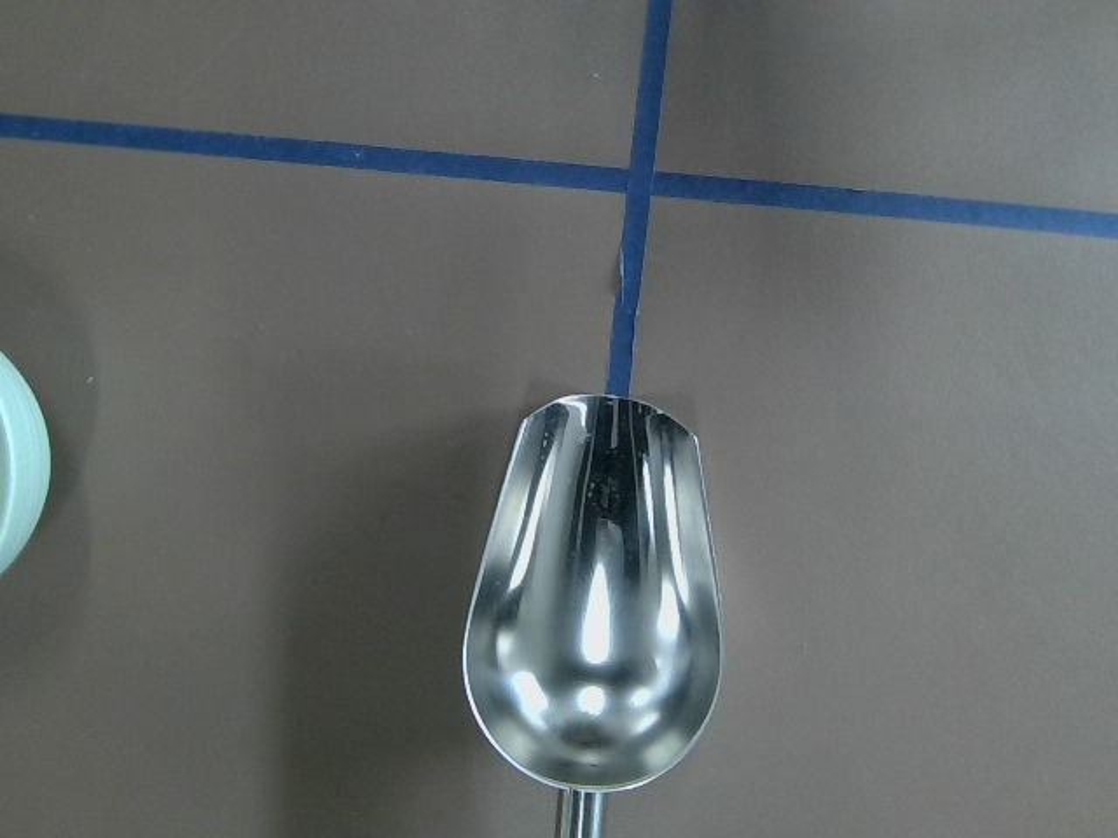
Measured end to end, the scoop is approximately 14.8 cm.
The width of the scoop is 9.4 cm.
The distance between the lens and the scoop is 31.1 cm.
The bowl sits 32.4 cm from the camera.
